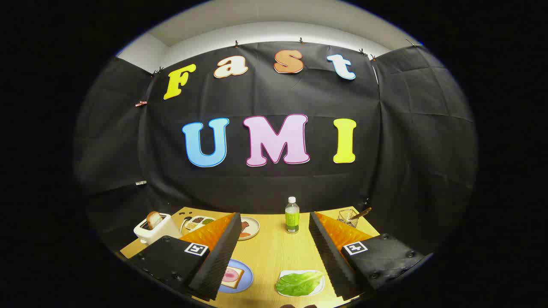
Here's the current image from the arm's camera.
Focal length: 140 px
In terms of distance to the camera, between the spot at pixel 250,258 and the spot at pixel 329,199 the larger belongs to the spot at pixel 329,199.
The image puts the spot at pixel 352,153 at a depth of 0.796 metres.
The estimated depth of the spot at pixel 323,63 from the camera is 0.697 metres.
The distance from the camera to the spot at pixel 198,221 comes out to 0.624 metres.
As far as I can tell, the spot at pixel 313,160 is 0.796 metres from the camera.
The estimated depth of the spot at pixel 390,137 from the camera is 0.708 metres.
